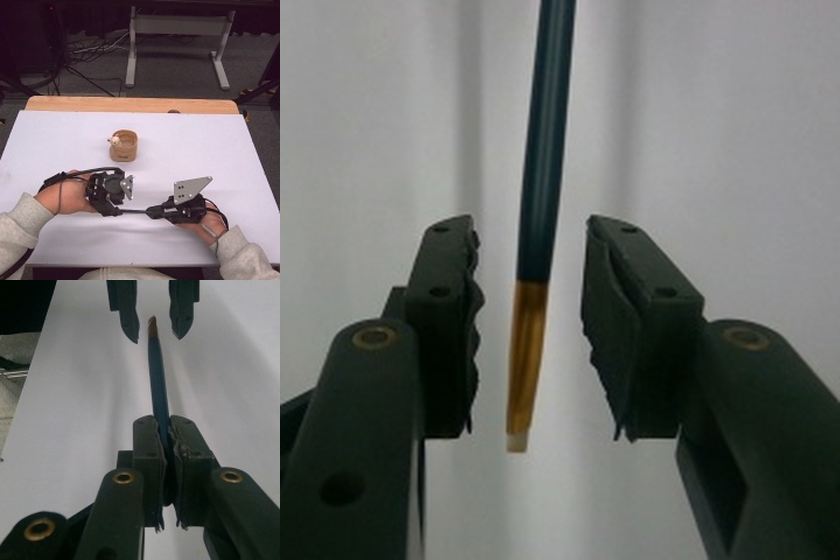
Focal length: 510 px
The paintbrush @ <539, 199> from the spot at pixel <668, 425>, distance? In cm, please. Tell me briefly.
4.6cm or so.
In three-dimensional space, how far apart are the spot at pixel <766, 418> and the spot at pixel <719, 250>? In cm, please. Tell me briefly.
Looks like 11.3cm.
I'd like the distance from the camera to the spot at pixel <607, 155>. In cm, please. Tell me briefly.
16.5cm.
